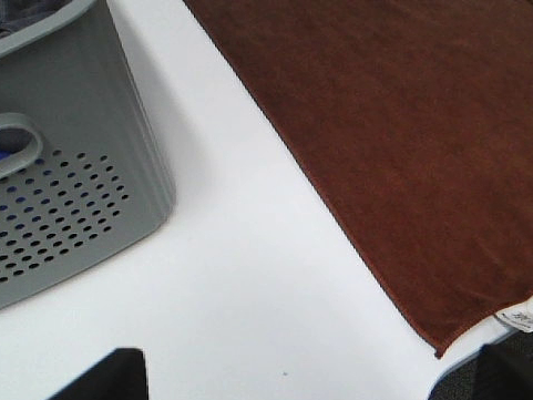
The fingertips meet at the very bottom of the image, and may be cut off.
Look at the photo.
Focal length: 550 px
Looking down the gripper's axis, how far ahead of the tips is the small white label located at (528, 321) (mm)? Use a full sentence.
The gripper's remaining advance to be level with the small white label located at (528, 321) is 227 millimeters.

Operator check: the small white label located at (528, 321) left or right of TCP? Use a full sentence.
The small white label located at (528, 321) lies to the gripper's right.

